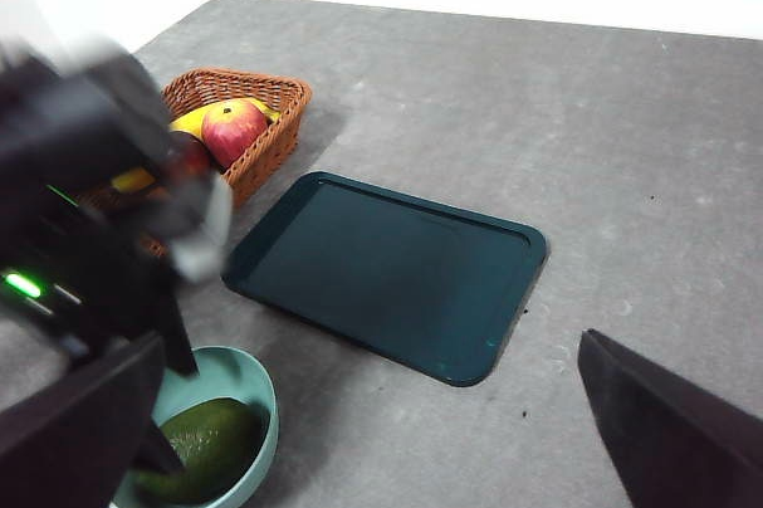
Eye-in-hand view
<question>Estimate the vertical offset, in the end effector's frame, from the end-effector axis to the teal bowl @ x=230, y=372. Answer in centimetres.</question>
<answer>Go 18.4 cm down.</answer>
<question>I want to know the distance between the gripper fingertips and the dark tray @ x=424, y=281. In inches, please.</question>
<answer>Looks like 14.1 in.</answer>
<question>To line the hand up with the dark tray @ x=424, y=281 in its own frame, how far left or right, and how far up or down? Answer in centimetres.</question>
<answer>Shift 4.5 cm to the right and 15.4 cm down.</answer>
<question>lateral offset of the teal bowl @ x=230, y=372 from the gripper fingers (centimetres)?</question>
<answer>10.2 cm to the left, approximately.</answer>
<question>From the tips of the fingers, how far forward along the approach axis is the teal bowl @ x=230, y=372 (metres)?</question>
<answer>Approximately 0.237 m.</answer>
